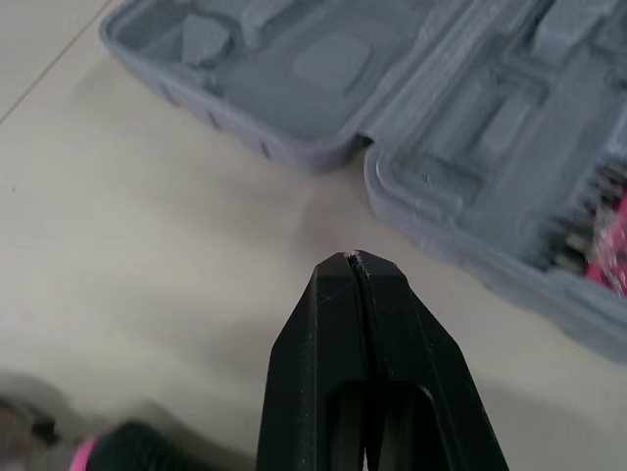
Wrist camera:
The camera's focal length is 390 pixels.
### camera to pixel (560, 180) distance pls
0.121 m

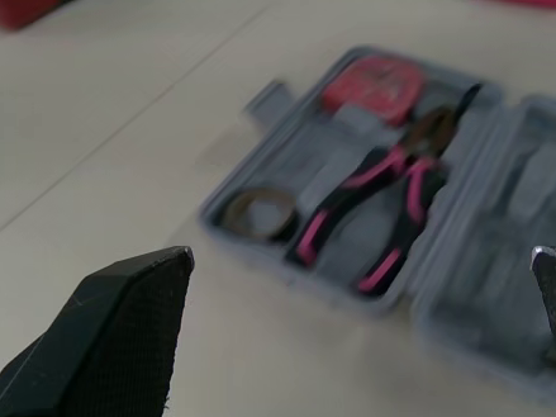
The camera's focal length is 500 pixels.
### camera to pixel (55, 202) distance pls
0.331 m

